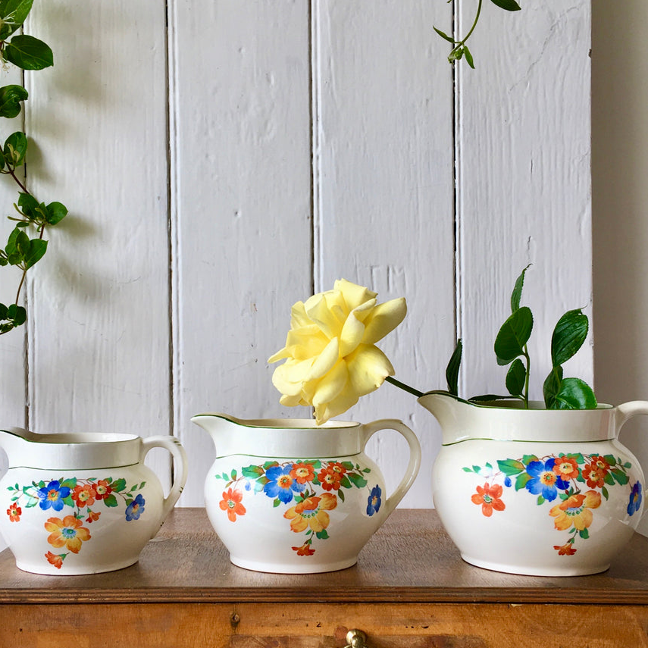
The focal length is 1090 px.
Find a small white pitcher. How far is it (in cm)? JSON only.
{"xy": [298, 491], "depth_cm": 78.4}
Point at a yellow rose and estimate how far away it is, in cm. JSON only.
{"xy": [336, 349], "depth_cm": 77.4}
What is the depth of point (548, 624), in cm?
75.4
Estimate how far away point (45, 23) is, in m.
1.016
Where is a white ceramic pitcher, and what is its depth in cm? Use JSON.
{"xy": [542, 483], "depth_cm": 77.4}
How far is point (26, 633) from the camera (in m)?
0.760
